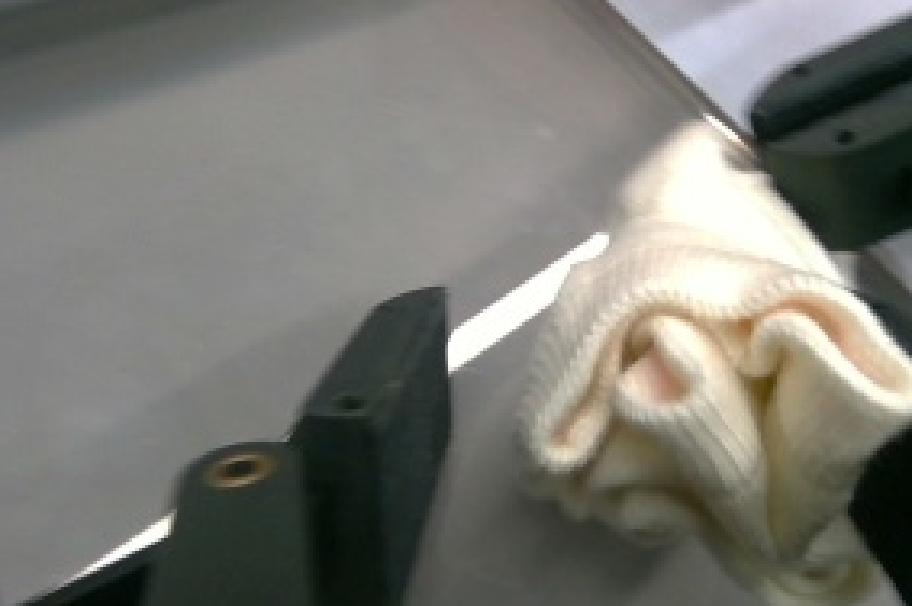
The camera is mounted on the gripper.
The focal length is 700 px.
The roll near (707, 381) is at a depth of 72 mm.
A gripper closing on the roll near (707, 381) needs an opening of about 39 mm.
